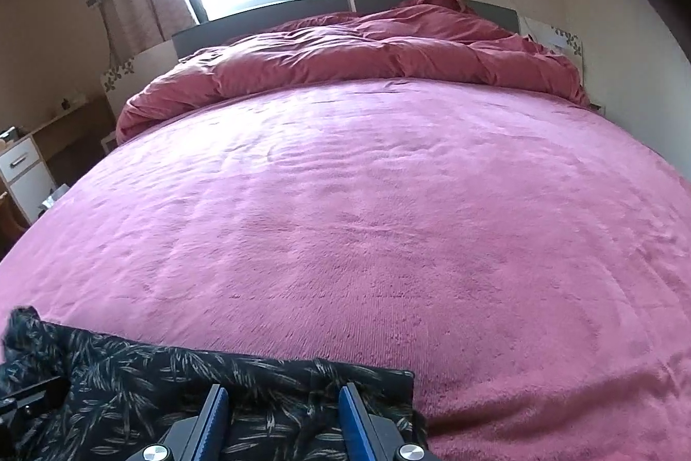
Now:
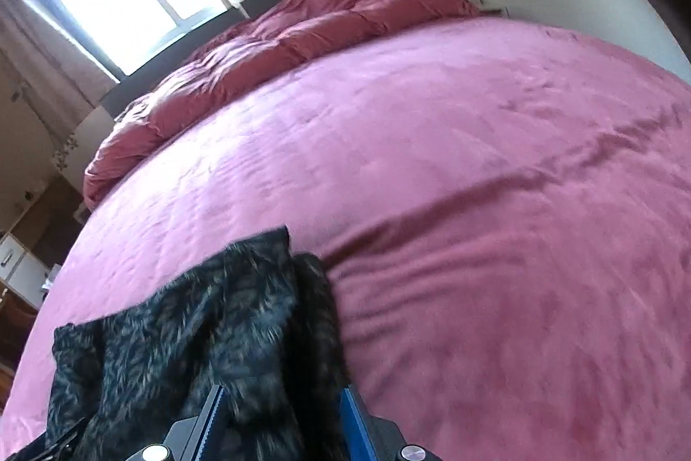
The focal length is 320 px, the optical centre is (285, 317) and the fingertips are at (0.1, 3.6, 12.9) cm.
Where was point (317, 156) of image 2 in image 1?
[430, 212]
